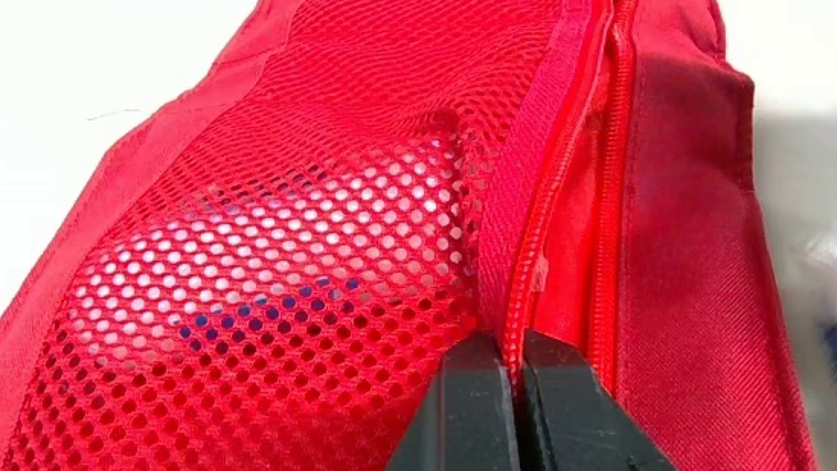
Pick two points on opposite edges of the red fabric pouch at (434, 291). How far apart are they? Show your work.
Actual span ~ 18.0 cm
Opposite edges: (20, 291), (775, 291)
Apparent span = 775 - 20 = 755 px
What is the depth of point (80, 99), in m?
0.239
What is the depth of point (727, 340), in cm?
12.9
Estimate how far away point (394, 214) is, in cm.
11.6
